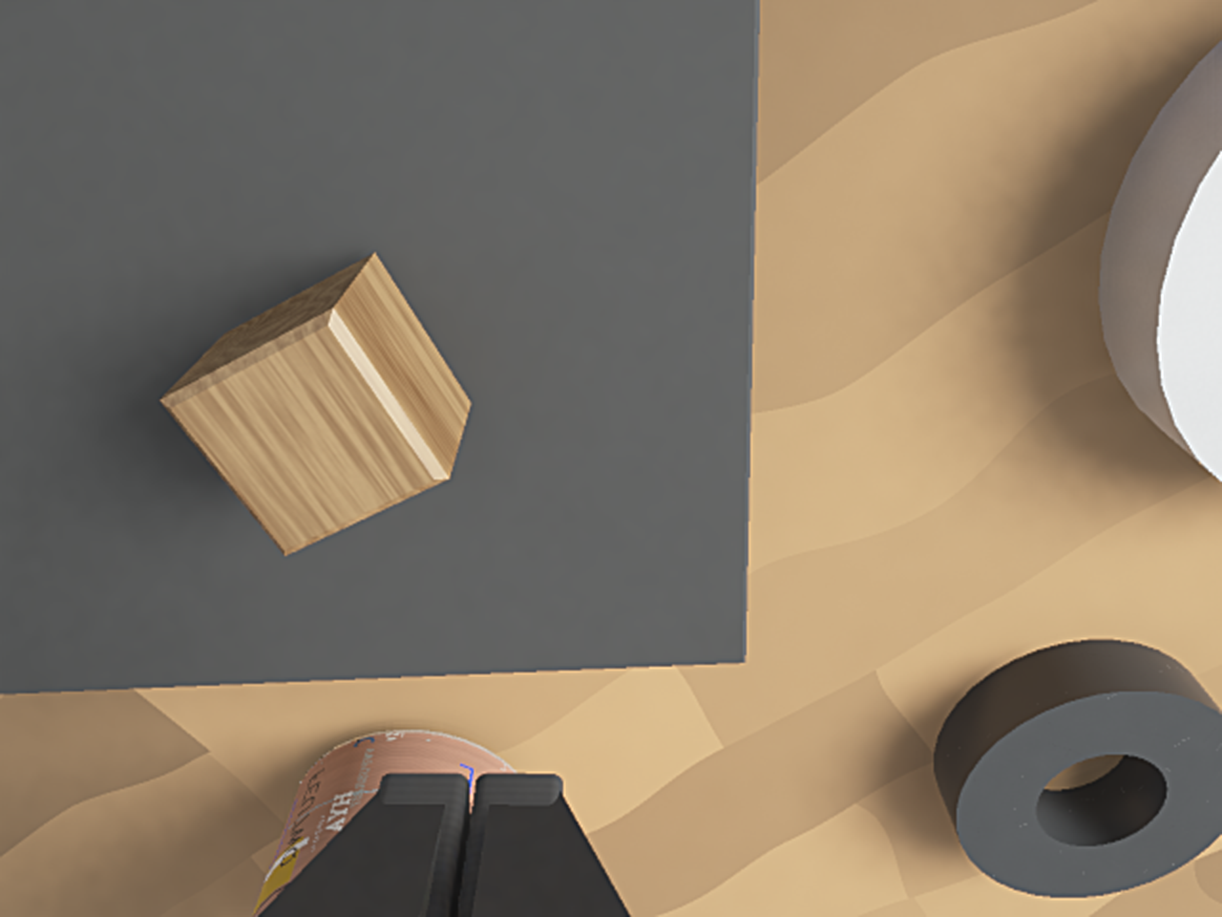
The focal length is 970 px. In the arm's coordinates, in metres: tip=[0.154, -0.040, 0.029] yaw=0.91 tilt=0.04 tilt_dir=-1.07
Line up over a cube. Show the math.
Cube: pixel (325, 407)
Where the gripper would land: (525, 463)
Offset right in the picture: about -0.024 m
Offset up in the picture: about 0.023 m
Picture right, in the arm's axes = (cos(yaw), sin(yaw)) = (cos(0.91), sin(0.91)) = (0.614, 0.790)
Picture up, in the arm's axes = (-sin(yaw), cos(yaw)) = (-0.790, 0.614)
Move = offset right * picture right + offset up * picture up = -0.024 * (0.614, 0.790) + 0.023 * (-0.790, 0.614) = (-0.033, -0.005) m
Target = tip + move = (0.154, -0.040) + (-0.033, -0.005) = (0.121, -0.045) m
Length of the move = sqrt((-0.033)^2 + (-0.005)^2) = 0.033 m
Already lined up (within 0.02 m)? 0.033 >= 0.02, so no
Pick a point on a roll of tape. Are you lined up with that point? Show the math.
Roll of tape: pixel (1066, 726)
Where the gripper would land: (525, 463)
Offset right in the picture: about 0.126 m
Offset up in the picture: about -0.081 m
Picture right, in the arm's axes = (cos(yaw), sin(yaw)) = (cos(0.91), sin(0.91)) = (0.614, 0.790)
Picture up, in the arm's axes = (-sin(yaw), cos(yaw)) = (-0.790, 0.614)
Move = offset right * picture right + offset up * picture up = 0.126 * (0.614, 0.790) + (-0.081) * (-0.790, 0.614) = (0.141, 0.050) m
Target = tip + move = (0.154, -0.040) + (0.141, 0.050) = (0.295, 0.010) m
Length of the move = sqrt(0.141^2 + 0.050^2) = 0.150 m
Lined up (within 0.02 m)? 0.150 >= 0.02, so no
